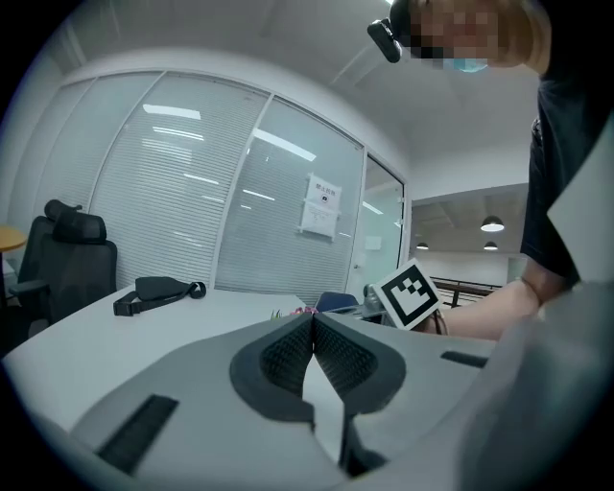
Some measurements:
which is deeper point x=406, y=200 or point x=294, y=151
Point x=406, y=200
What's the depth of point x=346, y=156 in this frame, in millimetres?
1259 millimeters
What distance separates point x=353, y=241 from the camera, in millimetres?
1290 millimeters
